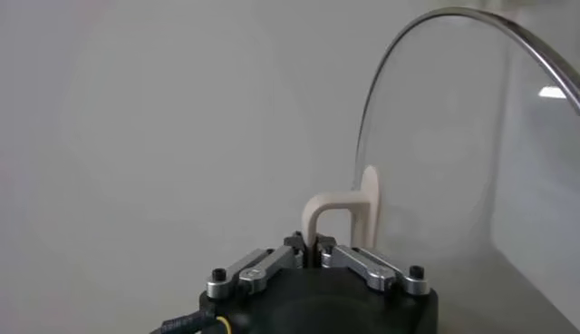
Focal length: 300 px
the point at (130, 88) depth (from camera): 63.6cm
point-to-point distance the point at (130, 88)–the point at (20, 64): 25.1cm
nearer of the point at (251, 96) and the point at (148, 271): The point at (251, 96)
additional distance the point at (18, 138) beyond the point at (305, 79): 11.0cm
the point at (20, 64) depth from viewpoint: 64.6cm
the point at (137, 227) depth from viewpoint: 73.3cm
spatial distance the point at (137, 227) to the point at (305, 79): 53.7cm
